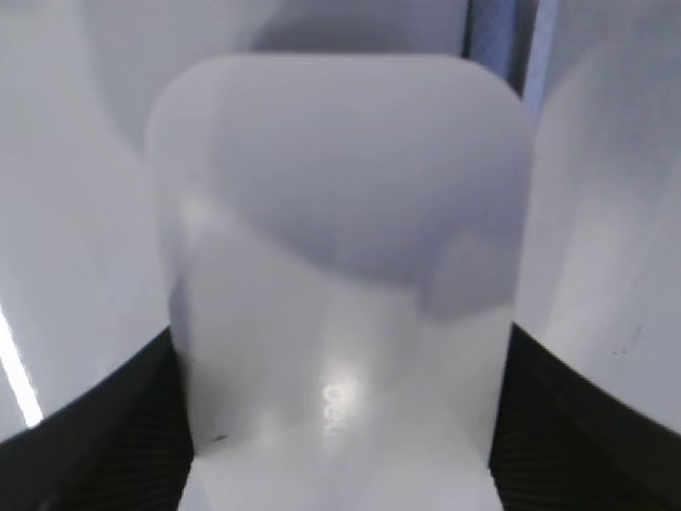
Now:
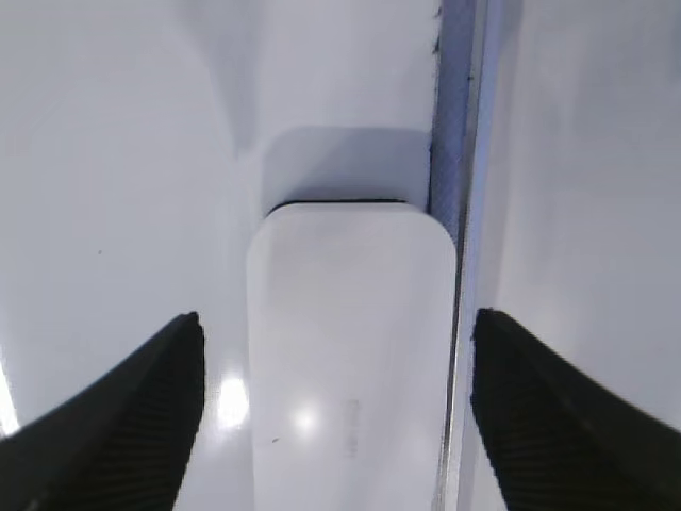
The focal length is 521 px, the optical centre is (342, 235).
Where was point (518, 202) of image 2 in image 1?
[588, 64]
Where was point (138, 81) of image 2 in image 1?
out of view
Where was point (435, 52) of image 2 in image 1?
out of view
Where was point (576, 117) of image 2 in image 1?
out of view
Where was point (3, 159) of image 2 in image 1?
out of view
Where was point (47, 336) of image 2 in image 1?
out of view
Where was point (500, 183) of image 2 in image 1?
[566, 34]
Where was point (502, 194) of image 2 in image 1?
[567, 51]
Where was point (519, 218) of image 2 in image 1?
[586, 88]
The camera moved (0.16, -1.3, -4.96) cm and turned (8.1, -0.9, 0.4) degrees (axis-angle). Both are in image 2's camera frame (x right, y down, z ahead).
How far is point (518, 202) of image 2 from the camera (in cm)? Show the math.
In image 1: (588, 64)
Lens distortion: small
Corrected for the turn = (588, 64) rotated by (-8.1, 0.9, -0.4) degrees = (588, 140)
Disparity in x = 588 - 518 = 70 px
Pixels from centre = 588 - 342 = 246 px
Depth = (focal length * move right - pixels from centre * move ahead) / disparity = (521 * 0.16 - 246 * (-4.96)) / 70 = (83.36 - (-1220.16)) / 70 = 1303.52 / 70 = 18.6 cm
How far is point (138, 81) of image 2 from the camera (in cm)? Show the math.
In image 1: out of view, so can't triangulate
Estimated depth: about 16.0 cm
